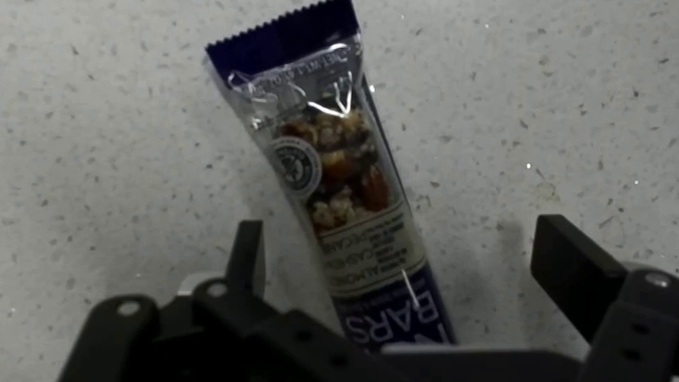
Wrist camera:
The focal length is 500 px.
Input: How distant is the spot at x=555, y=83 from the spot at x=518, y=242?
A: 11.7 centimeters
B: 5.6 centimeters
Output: B: 5.6 centimeters
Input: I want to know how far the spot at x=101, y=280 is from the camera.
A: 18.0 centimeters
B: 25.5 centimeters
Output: A: 18.0 centimeters
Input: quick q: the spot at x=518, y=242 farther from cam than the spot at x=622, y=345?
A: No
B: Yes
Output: B: Yes
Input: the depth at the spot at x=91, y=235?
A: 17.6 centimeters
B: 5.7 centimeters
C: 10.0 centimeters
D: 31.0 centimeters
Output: A: 17.6 centimeters
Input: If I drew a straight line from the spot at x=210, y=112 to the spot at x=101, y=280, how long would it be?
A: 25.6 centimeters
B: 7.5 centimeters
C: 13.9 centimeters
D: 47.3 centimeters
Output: B: 7.5 centimeters
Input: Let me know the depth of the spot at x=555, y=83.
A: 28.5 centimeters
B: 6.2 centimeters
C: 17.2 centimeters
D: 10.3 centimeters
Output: C: 17.2 centimeters
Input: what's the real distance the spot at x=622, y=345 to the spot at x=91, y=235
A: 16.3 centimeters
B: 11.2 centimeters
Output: A: 16.3 centimeters
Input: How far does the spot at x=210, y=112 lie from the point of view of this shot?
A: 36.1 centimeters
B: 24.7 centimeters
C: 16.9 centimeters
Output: C: 16.9 centimeters
